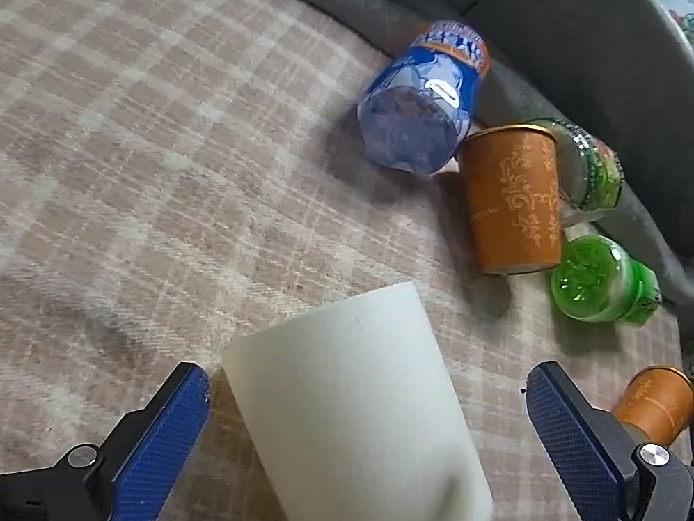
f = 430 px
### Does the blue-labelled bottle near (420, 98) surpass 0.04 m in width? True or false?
True

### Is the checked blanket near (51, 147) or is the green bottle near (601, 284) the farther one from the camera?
green bottle

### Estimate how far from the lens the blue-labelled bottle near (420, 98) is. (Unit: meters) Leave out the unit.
0.218

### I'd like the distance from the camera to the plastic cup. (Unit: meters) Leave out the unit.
0.110

